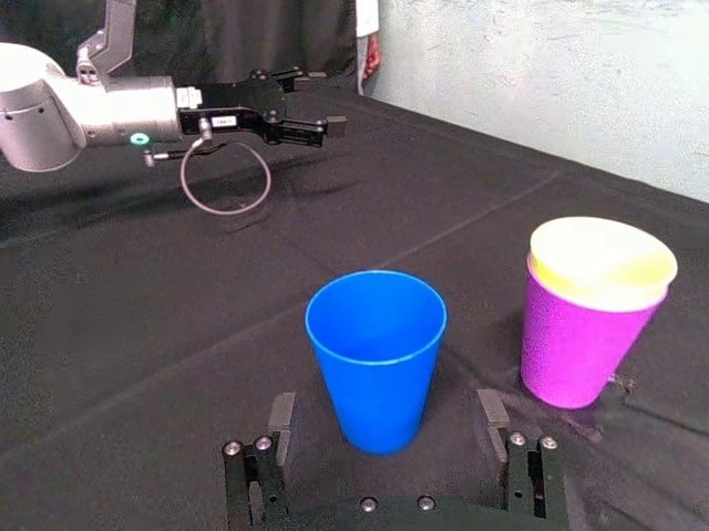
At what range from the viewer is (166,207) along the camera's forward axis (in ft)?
1.561

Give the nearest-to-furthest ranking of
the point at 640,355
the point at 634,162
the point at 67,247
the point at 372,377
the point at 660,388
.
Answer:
the point at 372,377
the point at 660,388
the point at 640,355
the point at 67,247
the point at 634,162

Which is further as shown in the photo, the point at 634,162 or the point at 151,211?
the point at 634,162

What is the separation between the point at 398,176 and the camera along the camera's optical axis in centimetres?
51.2

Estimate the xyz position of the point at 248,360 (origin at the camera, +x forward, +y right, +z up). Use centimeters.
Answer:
(29.0, -7.3, -5.8)

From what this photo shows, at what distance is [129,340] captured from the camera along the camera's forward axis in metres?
0.310

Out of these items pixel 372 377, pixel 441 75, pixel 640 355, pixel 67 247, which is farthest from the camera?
pixel 441 75

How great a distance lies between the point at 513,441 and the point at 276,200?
38.1 cm

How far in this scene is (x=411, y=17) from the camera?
101.7 cm

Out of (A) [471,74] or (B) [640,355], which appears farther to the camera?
(A) [471,74]

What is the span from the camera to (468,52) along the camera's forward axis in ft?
3.024

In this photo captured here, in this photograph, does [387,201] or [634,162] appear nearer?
[387,201]

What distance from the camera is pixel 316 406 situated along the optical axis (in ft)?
0.842

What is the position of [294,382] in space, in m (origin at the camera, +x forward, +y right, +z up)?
(0.272, -0.041, -0.069)

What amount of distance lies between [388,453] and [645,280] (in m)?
0.152

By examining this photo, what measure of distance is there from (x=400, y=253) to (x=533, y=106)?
627 millimetres

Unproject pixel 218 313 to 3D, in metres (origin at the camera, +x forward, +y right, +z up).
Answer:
(0.330, -0.106, -0.031)

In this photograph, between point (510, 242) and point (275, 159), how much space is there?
329 millimetres

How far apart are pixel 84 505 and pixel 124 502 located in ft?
0.065

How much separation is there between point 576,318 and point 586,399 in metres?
0.068

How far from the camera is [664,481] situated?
0.690 feet

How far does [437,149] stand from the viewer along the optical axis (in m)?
0.575

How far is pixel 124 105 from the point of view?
0.361 m
